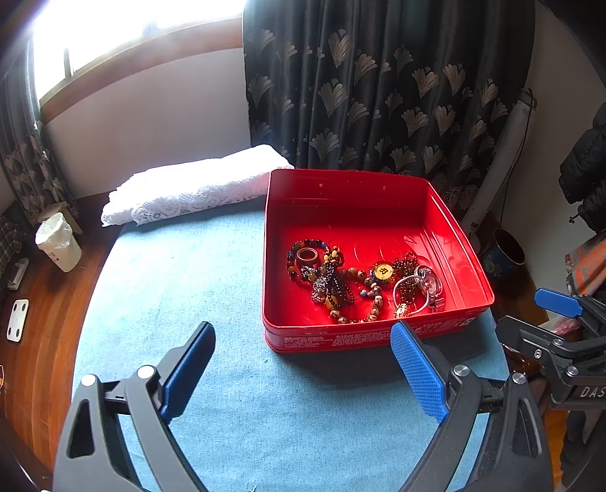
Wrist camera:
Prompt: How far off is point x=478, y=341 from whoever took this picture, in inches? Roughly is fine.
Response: Maybe 9 in.

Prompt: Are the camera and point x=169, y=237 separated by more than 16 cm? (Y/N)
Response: Y

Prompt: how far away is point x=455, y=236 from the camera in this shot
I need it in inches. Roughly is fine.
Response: Its depth is about 10 in.

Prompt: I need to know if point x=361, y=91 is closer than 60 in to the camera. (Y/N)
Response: Y

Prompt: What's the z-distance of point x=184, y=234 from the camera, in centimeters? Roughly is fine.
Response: Approximately 31 cm.

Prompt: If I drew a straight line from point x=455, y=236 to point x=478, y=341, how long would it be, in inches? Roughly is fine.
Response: Around 6 in, point to point.

